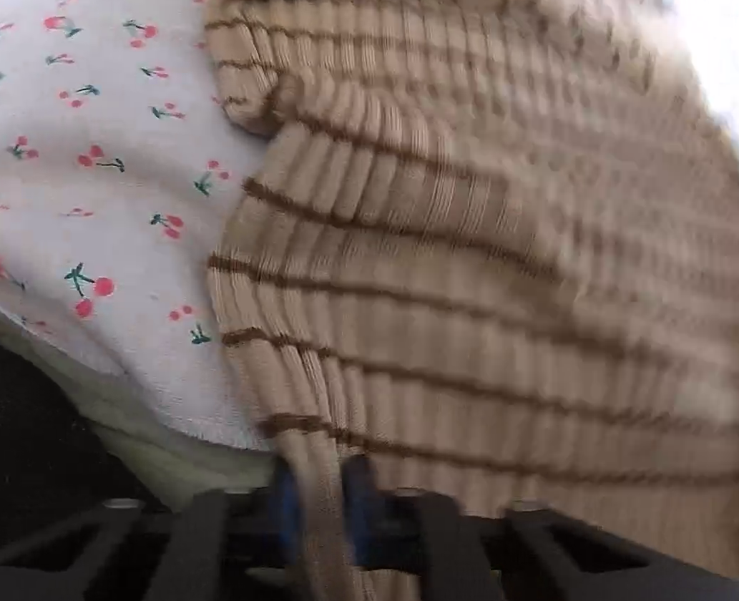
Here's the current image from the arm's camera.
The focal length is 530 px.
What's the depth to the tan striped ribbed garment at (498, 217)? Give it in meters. 0.194 m.
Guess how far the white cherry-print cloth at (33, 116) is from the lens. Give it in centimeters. 16.0 cm.
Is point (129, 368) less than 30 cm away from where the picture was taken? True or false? True.
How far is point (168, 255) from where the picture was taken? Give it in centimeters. 16.9 cm.
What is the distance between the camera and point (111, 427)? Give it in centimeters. 14.6 cm.
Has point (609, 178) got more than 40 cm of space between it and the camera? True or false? False.
